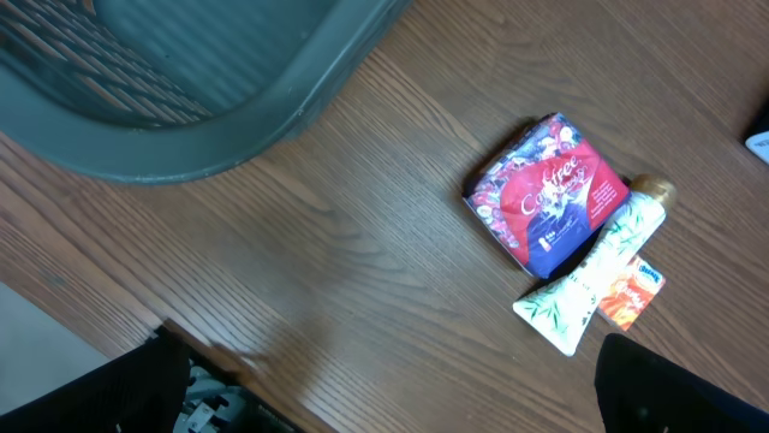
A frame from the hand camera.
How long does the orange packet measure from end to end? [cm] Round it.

8 cm.

